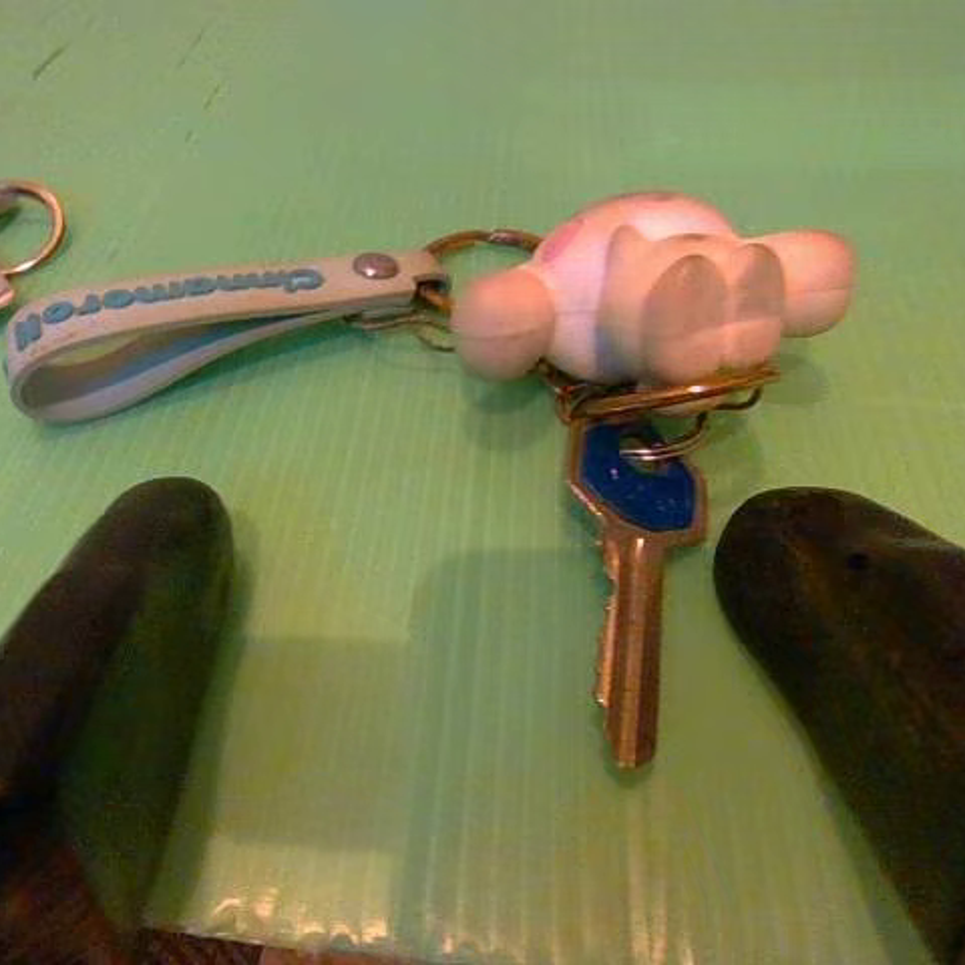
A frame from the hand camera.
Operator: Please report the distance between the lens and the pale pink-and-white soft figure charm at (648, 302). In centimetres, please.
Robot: 9.5 centimetres
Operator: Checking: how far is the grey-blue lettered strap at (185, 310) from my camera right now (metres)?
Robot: 0.116 metres
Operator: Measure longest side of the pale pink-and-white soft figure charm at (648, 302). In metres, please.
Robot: 0.053 metres
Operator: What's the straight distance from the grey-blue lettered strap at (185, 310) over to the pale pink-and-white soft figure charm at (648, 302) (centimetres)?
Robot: 6.4 centimetres
